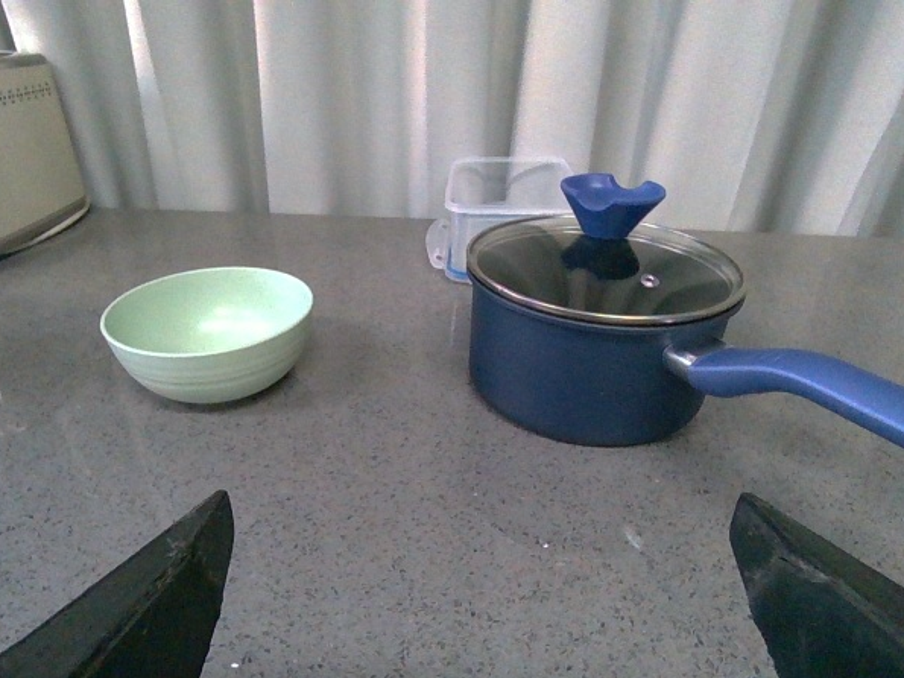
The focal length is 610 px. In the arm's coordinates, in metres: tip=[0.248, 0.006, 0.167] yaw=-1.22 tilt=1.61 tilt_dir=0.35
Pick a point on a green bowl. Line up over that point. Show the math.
Green bowl: at (205, 335)
Spot straight below the gripper: below the image
Error right in the image ≈ -0.174 m
Error up in the image ≈ 0.336 m
Image right, in the arm's axes = (cos(yaw), sin(yaw)) = (cos(-1.22), sin(-1.22)) = (0.344, -0.939)
Image up, in the arm's axes = (-sin(yaw), cos(yaw)) = (0.939, 0.344)
Move = error right × image right + error up × image up = -0.174 × (0.344, -0.939) + 0.336 × (0.939, 0.344) = (0.256, 0.279) m
Goal = tip + move = (0.248, 0.006) + (0.256, 0.279) = (0.504, 0.285) m
Distance to move = √(0.256² + 0.279²) = 0.379 m
Lined up to begin with (within 0.02 m)? 0.379 ≥ 0.02, so no
